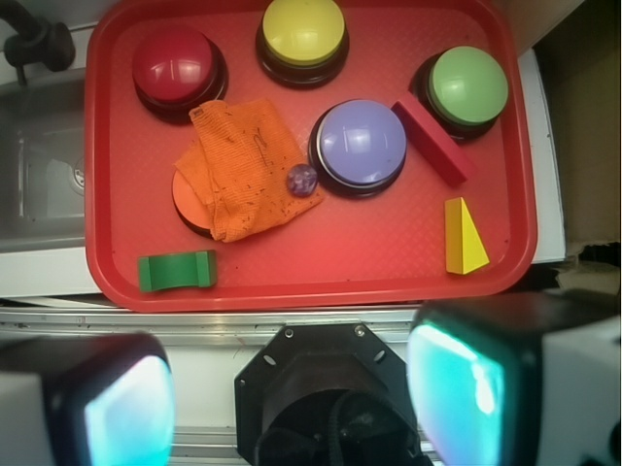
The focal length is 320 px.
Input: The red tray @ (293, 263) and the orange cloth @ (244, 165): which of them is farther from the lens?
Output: the red tray
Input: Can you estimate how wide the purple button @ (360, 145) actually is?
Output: 3.1 inches
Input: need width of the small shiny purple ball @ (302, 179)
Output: 1.0 inches
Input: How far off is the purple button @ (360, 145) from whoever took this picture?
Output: 10.1 inches
